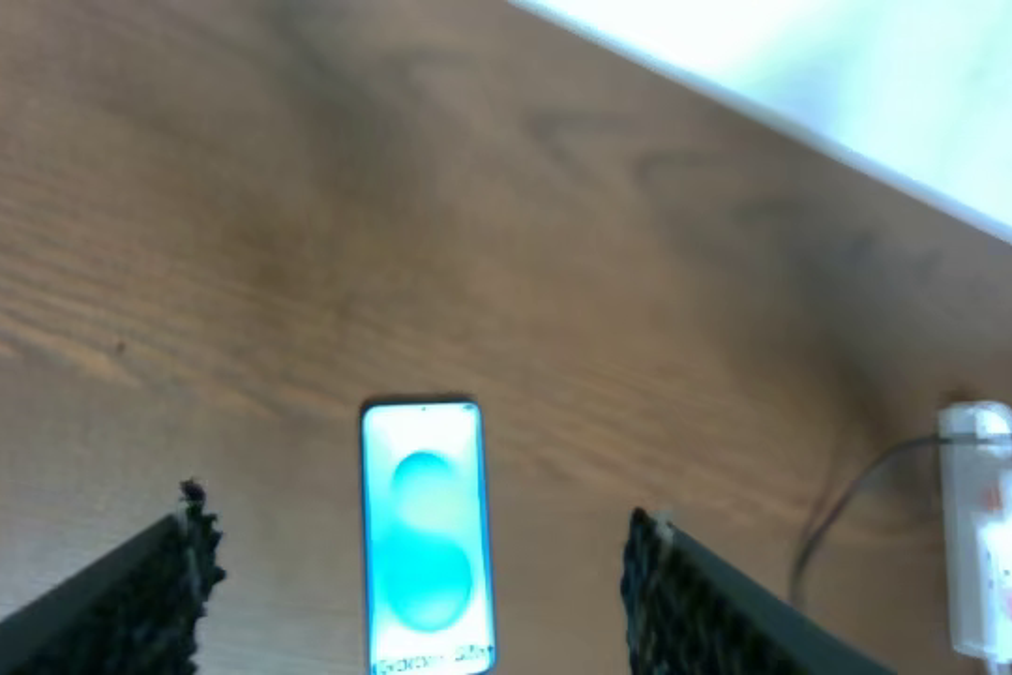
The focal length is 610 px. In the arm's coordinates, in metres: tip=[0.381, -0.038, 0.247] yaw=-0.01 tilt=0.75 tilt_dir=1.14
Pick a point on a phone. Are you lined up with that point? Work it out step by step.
Phone: pixel (428, 572)
Going straight down, the gripper lands at: (249, 494)
Error right in the picture ≈ 0.102 m
Error up in the picture ≈ -0.043 m
Picture right, in the arm's axes = (cos(yaw), sin(yaw)) = (cos(-0.01), sin(-0.01)) = (1.000, -0.010)
Picture up, in the arm's axes = (-sin(yaw), cos(yaw)) = (0.010, 1.000)
Move = error right × picture right + error up × picture up = 0.102 × (1.000, -0.010) + (-0.043) × (0.010, 1.000) = (0.102, -0.044) m
New position = tip + move = (0.381, -0.038) + (0.102, -0.044) = (0.483, -0.082) m
Distance to move = √(0.102² + (-0.044)²) = 0.111 m
Lined up (within 0.02 m)? 0.111 ≥ 0.02, so no
